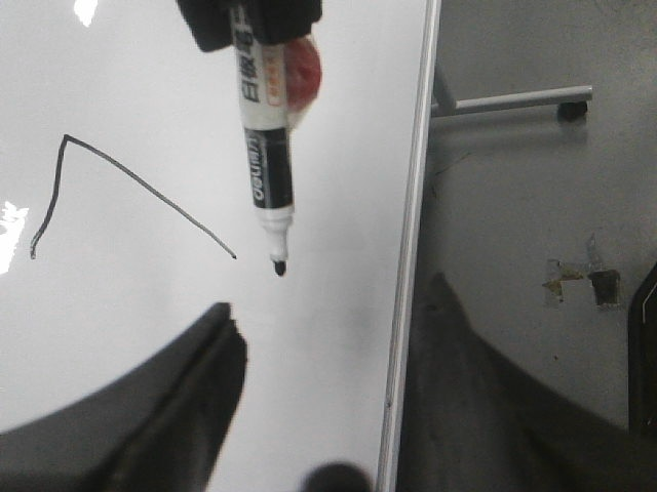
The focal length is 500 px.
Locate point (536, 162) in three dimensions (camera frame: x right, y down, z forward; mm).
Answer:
(482, -142, 1178)

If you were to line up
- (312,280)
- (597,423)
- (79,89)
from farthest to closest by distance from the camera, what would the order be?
(312,280) → (79,89) → (597,423)

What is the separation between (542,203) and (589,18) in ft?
1.651

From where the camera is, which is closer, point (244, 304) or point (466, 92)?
point (244, 304)

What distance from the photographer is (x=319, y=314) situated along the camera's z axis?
390 mm

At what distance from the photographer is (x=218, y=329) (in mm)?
100

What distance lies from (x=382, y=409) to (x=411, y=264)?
0.406 feet

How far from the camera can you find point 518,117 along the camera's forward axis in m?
1.236

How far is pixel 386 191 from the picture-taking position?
43.7cm

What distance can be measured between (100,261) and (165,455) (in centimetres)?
27.7

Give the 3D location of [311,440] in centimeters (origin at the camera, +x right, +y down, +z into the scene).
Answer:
(-1.3, 15.9, 36.9)

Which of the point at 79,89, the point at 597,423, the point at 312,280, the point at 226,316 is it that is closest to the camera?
the point at 597,423

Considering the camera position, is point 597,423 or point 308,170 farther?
point 308,170

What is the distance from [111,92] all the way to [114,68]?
0.018 meters

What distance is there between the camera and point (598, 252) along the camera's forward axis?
3.439 feet

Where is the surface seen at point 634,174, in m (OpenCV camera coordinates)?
(0.648, -0.103, 1.076)

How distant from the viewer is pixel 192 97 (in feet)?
1.216

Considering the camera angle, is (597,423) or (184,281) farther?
(184,281)

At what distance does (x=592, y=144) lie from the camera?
113.8 centimetres

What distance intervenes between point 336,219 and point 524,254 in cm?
82.4

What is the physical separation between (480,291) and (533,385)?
1.086m

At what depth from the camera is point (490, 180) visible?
1.208m

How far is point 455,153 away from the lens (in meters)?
1.273
